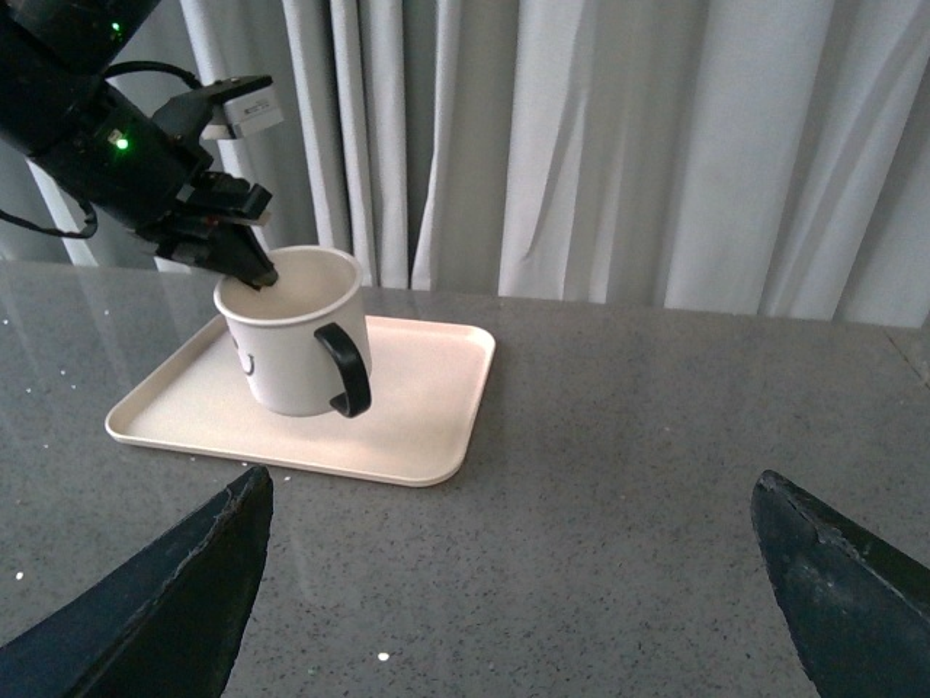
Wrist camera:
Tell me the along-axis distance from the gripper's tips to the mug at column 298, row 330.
9.9 inches or so.

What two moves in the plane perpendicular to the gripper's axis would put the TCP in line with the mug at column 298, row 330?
Move 4.5 inches left and 4.0 inches down.

